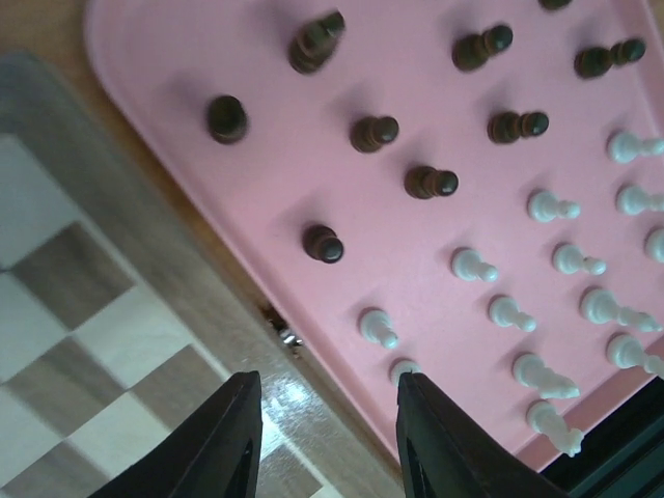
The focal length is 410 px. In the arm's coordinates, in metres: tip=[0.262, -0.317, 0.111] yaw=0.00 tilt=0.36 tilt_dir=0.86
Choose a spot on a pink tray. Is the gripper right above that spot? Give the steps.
Pink tray: at (164, 56)
Spot straight below the gripper: (283, 299)
Offset right in the image ≈ -0.045 m
Offset up in the image ≈ 0.099 m
Image right, in the arm's axes = (cos(yaw), sin(yaw)) = (cos(0.00), sin(0.00)) = (1.000, 0.000)
Image up, in the arm's axes = (-sin(yaw), cos(yaw)) = (0.000, 1.000)
Move = offset right × image right + offset up × image up = -0.045 × (1.000, 0.000) + 0.099 × (0.000, 1.000) = (-0.045, 0.099) m
Target = tip + move = (0.262, -0.317) + (-0.045, 0.099) = (0.217, -0.218) m
Length of the move = √((-0.045)² + 0.099²) = 0.109 m
Lined up (within 0.02 m)? 0.109 ≥ 0.02, so no
